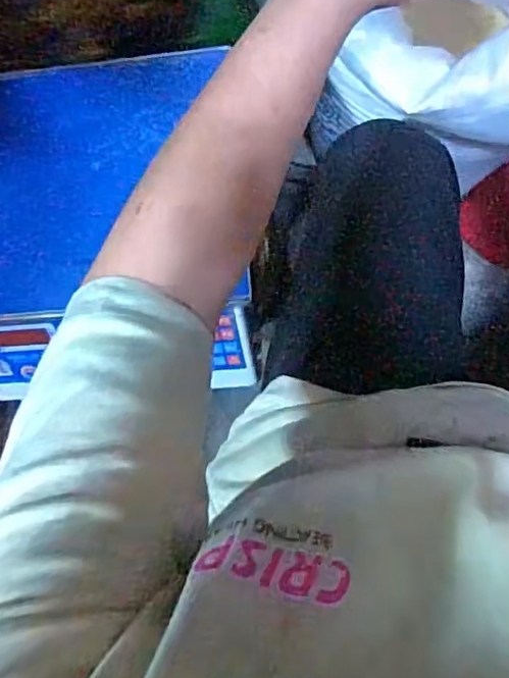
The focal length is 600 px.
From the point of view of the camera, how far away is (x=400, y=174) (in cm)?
53.8

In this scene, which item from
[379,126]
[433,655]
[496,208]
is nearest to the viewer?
[433,655]

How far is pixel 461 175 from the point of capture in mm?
727

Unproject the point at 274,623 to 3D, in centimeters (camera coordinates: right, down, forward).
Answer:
(0.8, 9.0, 21.2)

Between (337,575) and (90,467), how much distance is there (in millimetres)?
98

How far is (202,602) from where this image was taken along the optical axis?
20.5cm

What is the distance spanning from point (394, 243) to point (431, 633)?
1.292ft

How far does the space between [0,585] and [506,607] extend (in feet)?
0.575

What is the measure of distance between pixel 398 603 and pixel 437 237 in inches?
15.41

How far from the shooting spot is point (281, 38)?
0.285m

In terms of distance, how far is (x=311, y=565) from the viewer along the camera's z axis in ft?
0.743

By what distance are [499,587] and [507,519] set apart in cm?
2.6

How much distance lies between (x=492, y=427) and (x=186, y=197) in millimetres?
264

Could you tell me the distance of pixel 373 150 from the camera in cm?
53.3

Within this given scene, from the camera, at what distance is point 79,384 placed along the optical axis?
26.5 centimetres

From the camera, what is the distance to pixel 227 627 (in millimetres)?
205

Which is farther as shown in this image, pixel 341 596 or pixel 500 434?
pixel 500 434

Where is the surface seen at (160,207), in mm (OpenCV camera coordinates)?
(-46, -66, 290)

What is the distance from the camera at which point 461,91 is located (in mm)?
465

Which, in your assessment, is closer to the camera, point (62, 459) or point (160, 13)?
point (62, 459)

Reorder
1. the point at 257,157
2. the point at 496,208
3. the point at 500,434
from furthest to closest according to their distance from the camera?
the point at 496,208 → the point at 500,434 → the point at 257,157

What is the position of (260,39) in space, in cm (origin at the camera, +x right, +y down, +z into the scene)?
(0.3, -15.7, 29.1)
